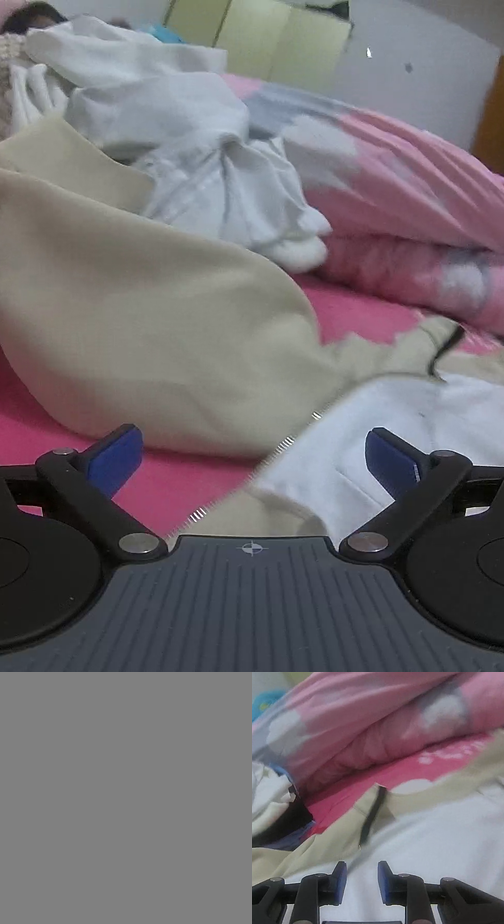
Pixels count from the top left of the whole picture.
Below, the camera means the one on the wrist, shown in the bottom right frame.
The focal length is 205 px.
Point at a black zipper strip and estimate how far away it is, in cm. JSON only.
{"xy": [372, 816], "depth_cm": 33.0}
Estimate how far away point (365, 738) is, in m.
0.511
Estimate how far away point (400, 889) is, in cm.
9.2
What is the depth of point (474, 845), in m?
0.230
